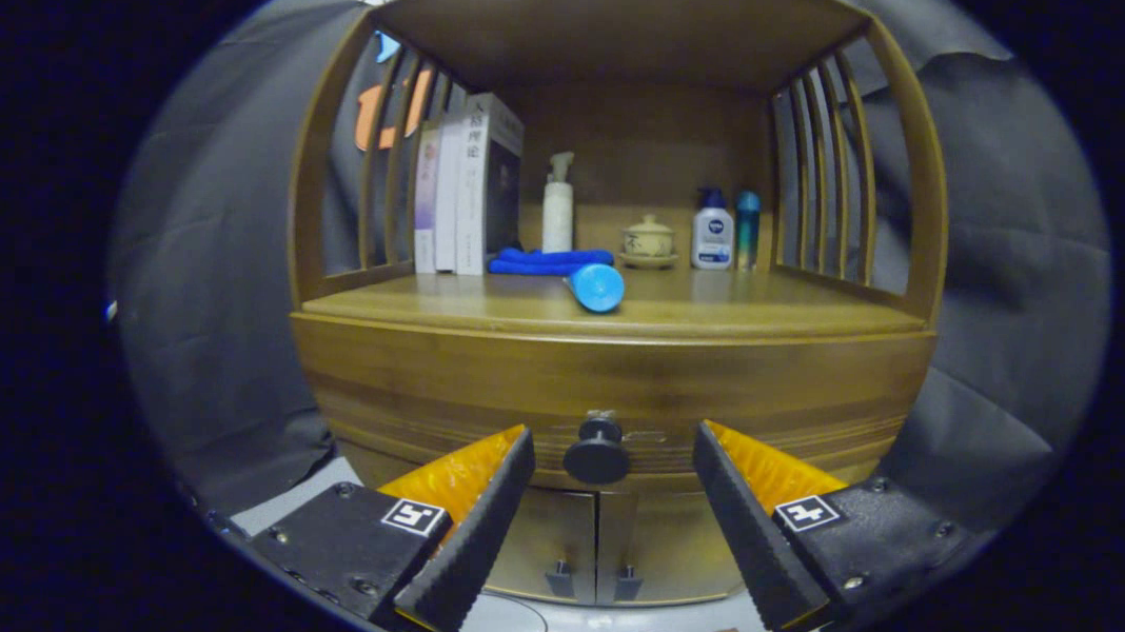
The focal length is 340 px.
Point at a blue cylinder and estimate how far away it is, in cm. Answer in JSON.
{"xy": [596, 287], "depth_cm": 21.1}
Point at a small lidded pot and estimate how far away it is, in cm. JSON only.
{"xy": [649, 242], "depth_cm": 44.9}
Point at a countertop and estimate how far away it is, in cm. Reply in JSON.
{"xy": [731, 313], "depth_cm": 22.3}
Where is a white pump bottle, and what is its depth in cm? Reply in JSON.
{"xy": [558, 205], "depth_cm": 46.5}
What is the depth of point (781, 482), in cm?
8.5
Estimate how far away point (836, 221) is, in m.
0.324
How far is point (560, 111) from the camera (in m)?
0.474
